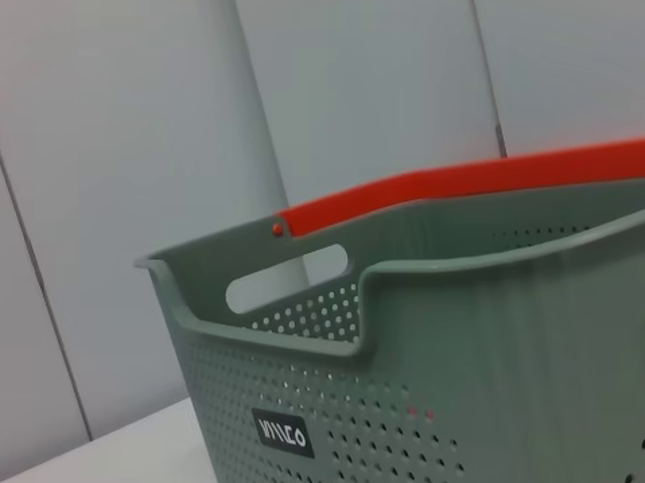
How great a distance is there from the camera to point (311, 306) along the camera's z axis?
0.629m

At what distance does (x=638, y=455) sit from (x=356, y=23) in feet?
1.588

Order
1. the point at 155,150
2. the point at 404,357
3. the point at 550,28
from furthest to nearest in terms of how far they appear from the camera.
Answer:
the point at 155,150
the point at 550,28
the point at 404,357

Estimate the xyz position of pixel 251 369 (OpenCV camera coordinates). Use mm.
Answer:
(-37, 67, 427)

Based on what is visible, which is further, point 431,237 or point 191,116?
point 191,116

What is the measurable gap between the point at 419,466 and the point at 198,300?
277 millimetres

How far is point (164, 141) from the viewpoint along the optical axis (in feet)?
2.926

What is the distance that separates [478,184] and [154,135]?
1.371 feet

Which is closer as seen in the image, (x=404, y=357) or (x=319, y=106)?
(x=404, y=357)

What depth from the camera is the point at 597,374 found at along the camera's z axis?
0.924 ft

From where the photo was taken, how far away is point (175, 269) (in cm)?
56.2

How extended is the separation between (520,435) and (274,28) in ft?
2.030

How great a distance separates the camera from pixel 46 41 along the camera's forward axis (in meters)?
0.829

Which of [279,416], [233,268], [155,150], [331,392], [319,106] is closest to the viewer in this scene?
[331,392]

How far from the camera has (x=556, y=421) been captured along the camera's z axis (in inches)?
11.06

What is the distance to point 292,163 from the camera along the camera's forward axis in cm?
88.4

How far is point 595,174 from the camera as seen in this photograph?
0.507 m

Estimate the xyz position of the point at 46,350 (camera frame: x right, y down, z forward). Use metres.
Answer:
(-0.281, 0.111, 0.844)

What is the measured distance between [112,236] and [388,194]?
35.1cm

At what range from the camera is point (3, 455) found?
824 millimetres

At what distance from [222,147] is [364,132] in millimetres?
240

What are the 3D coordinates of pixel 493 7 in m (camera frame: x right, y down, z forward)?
(0.116, -0.158, 0.551)

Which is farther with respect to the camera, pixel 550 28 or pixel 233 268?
pixel 233 268
